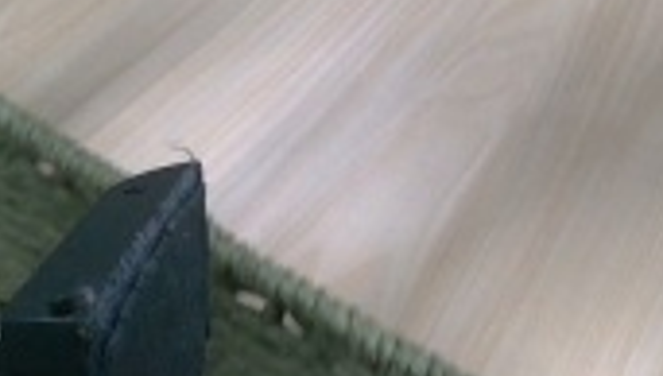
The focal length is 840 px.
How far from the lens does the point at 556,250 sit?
0.304 metres

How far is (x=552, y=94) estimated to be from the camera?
13.70 inches

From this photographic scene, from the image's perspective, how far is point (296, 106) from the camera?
0.337m

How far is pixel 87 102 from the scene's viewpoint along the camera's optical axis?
33.3 centimetres

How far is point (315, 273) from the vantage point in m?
0.293

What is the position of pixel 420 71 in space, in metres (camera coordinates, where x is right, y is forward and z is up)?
(0.038, 0.352, 0.049)

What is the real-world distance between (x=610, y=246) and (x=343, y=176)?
0.103 m

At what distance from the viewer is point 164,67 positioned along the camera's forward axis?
34.6 centimetres

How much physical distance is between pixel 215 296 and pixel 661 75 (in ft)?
0.855

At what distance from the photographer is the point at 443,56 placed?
14.14 inches

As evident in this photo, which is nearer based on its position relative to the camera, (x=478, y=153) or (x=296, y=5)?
(x=478, y=153)

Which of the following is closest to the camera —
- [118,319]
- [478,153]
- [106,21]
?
[118,319]

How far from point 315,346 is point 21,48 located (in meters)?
0.239

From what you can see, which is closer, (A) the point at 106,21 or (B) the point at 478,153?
(B) the point at 478,153

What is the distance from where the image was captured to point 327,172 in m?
0.319

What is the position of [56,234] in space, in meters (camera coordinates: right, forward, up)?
(-0.063, 0.198, -0.011)

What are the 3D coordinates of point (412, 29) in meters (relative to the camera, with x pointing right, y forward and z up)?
(0.036, 0.368, 0.070)

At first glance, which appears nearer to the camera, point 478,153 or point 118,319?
point 118,319

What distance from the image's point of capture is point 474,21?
0.372m

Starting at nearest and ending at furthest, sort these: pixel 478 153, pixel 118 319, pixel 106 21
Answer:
1. pixel 118 319
2. pixel 478 153
3. pixel 106 21

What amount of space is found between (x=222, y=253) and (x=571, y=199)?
0.636 ft

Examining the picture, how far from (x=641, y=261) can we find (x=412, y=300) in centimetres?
8.7

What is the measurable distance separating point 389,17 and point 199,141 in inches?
4.18
